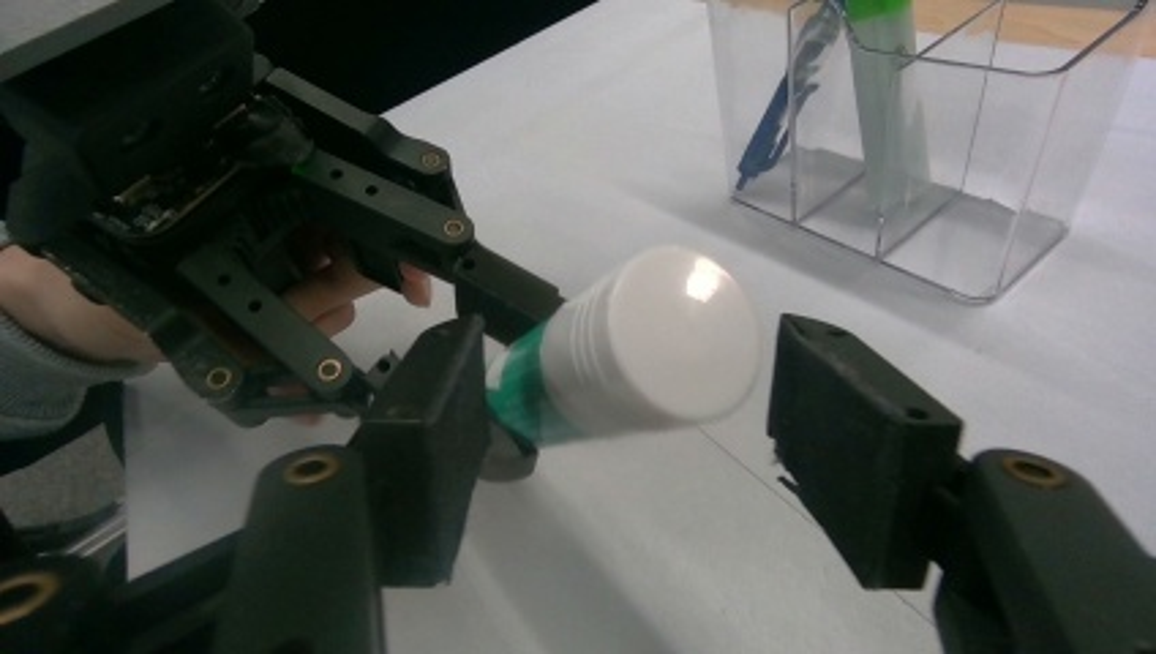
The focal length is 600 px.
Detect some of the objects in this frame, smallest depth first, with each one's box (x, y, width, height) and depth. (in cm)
- clear plastic organizer: [709, 0, 442, 302]; 18.4 cm
- green marker: [845, 0, 85, 218]; 19.3 cm
- blue pen: [736, 0, 106, 191]; 24.6 cm

